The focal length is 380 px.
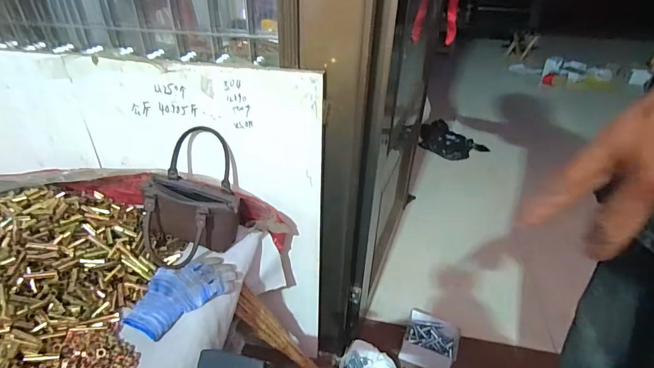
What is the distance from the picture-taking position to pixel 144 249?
0.704 metres

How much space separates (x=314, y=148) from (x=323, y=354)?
0.663 m

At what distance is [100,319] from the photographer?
59.2 centimetres

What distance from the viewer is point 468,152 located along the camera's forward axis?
215.3cm

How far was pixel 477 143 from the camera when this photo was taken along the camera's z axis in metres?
2.253

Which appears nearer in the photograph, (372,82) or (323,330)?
(372,82)

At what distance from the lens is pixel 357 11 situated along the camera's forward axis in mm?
591

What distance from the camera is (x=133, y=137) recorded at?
78.1 centimetres

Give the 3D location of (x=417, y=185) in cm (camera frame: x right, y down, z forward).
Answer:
(43.8, 1.0, 185.3)

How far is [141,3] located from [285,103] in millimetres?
321

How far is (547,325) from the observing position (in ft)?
3.786

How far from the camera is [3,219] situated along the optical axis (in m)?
0.621

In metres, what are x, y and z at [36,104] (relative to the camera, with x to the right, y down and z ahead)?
(-0.617, -0.168, 0.786)

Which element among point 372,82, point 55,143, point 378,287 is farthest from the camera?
point 378,287

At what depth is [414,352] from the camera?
104.3 centimetres

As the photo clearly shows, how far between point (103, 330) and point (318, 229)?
16.98 inches

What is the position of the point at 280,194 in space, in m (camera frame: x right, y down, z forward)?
(-0.097, 0.023, 0.779)

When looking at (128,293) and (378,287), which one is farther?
(378,287)

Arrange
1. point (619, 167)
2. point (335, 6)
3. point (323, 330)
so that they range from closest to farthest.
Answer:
point (619, 167)
point (335, 6)
point (323, 330)

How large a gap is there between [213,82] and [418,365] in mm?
899

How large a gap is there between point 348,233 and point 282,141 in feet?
0.825

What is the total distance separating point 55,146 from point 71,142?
0.056m

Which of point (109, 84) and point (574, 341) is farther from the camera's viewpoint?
point (109, 84)
